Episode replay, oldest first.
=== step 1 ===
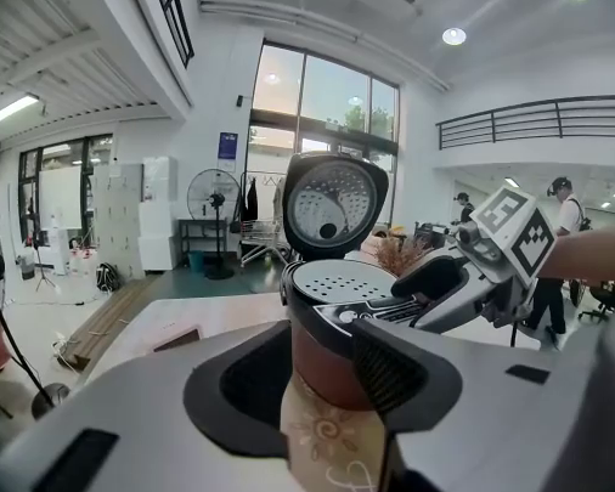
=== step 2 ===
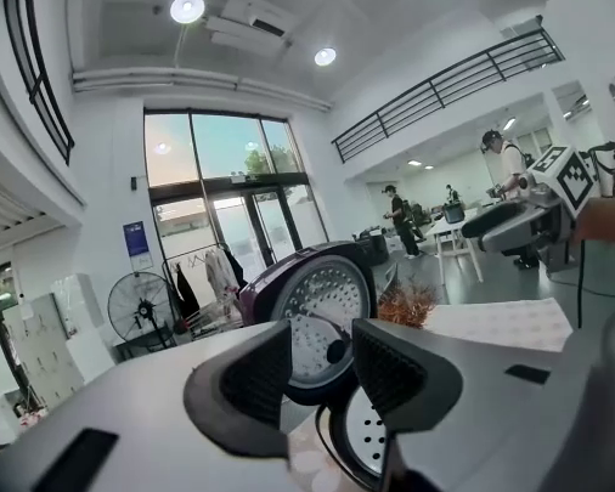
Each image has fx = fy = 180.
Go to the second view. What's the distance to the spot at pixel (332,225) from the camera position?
4.53 meters
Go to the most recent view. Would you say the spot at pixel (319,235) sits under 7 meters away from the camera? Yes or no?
yes
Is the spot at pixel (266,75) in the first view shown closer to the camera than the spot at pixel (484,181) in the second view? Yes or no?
yes
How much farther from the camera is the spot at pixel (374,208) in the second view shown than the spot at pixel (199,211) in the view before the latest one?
3.12 meters
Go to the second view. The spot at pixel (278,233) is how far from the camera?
3.87 meters
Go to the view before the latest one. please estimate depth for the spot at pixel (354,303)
0.24 meters
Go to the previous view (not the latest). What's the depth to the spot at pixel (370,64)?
2.95 meters
